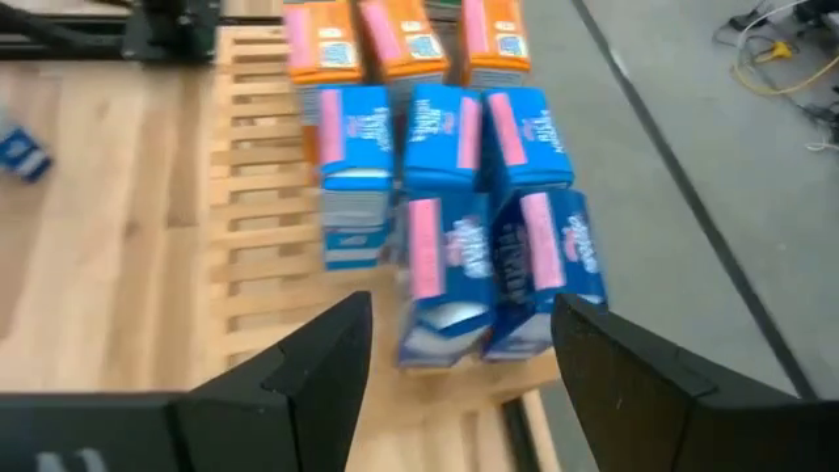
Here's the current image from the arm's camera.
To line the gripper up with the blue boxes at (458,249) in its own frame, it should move 0.2 in right and 0.9 in down.
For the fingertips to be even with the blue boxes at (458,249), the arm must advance 3.8 in.
